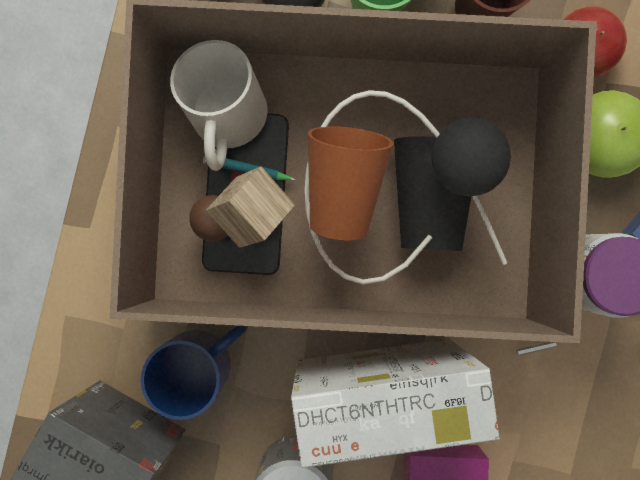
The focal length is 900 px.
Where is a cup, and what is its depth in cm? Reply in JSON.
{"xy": [427, 199], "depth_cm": 82.3}
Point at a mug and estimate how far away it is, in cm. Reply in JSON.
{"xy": [188, 372], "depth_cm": 89.5}
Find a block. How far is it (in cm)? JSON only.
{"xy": [250, 207], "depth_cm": 78.0}
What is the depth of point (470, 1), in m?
0.800
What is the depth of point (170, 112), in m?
0.896
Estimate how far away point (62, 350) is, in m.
0.899
